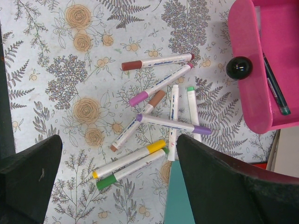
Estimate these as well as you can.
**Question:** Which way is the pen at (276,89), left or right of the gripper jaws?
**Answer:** right

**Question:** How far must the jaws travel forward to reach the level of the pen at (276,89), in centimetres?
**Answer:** 12.2cm

